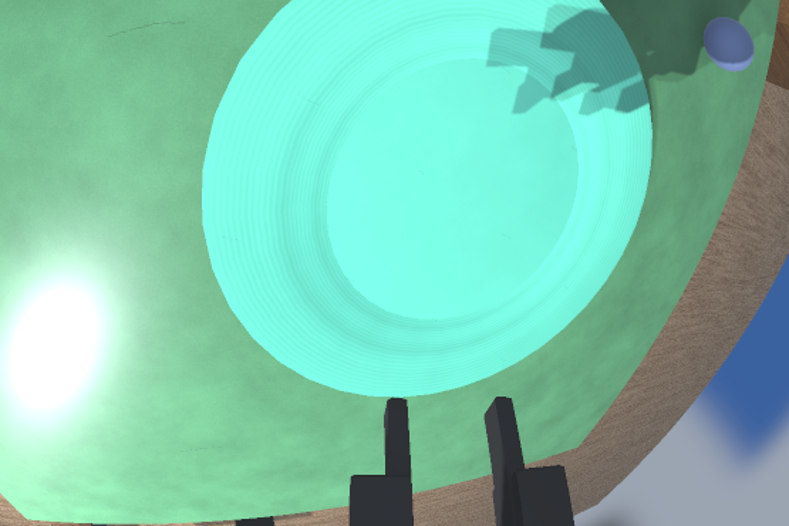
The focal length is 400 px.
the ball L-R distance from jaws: right 21 centimeters
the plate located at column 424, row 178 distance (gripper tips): 11 centimeters
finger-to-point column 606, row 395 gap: 40 centimeters
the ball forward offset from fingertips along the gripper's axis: 18 centimeters
